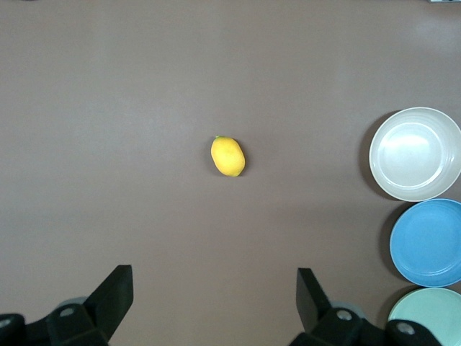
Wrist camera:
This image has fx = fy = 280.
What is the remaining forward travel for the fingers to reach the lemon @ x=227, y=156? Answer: ~39.9 centimetres.
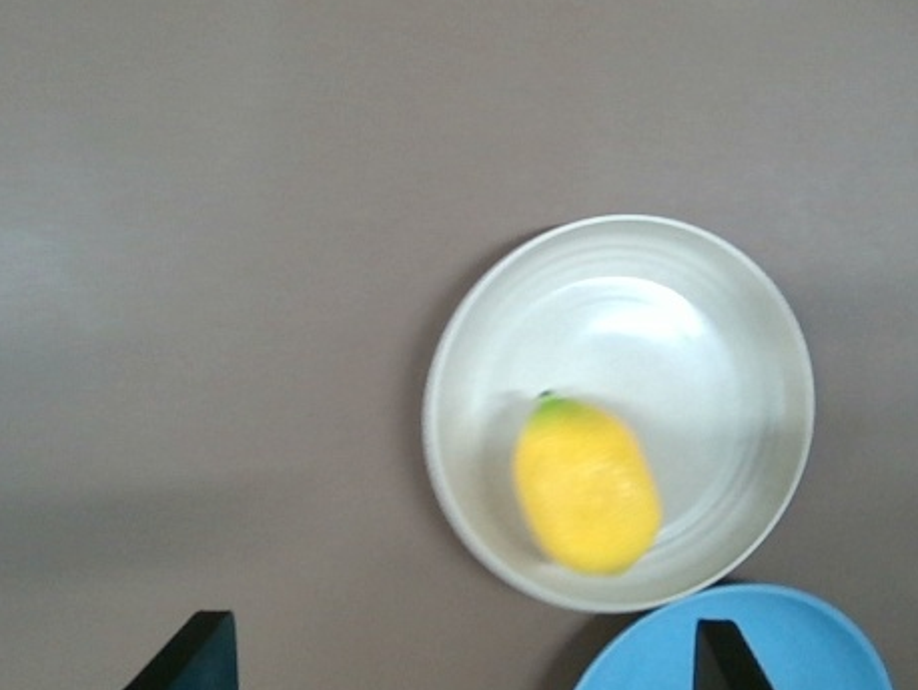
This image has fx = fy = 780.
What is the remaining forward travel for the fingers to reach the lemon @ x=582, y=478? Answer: ~18.4 centimetres.
